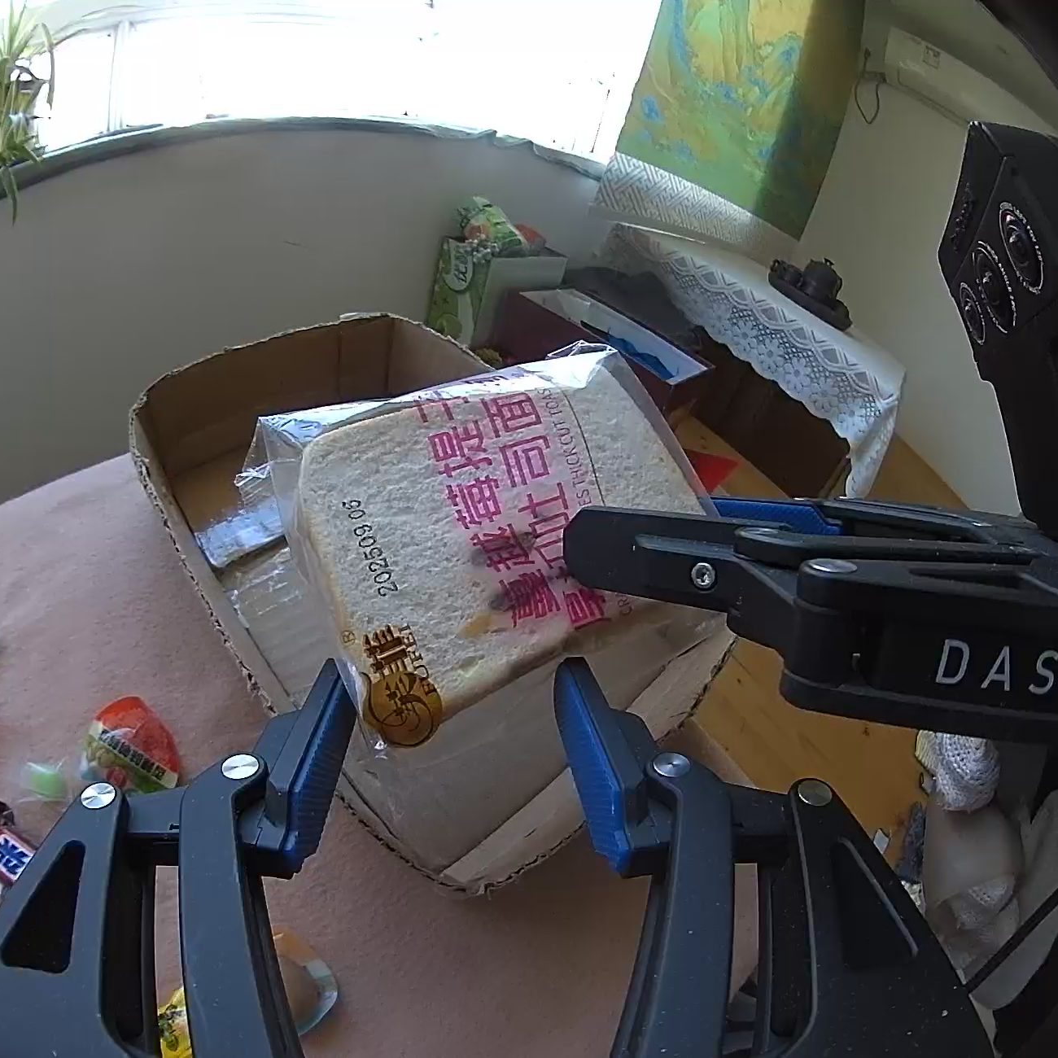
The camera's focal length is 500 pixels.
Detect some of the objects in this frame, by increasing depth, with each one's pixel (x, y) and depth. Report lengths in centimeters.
1. red candy wrapper: [127, 745], 14.4 cm
2. cardboard box: [472, 810], 16.8 cm
3. white lace tablecloth: [847, 380], 66.0 cm
4. cardboard box: [530, 325], 72.1 cm
5. cardboard box: [466, 293], 73.4 cm

